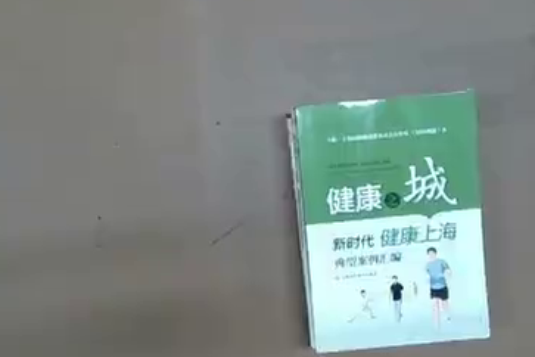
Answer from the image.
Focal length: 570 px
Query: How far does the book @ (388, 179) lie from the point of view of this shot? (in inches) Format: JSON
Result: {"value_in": 21.5}
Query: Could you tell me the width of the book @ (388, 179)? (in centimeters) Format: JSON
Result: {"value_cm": 17.6}
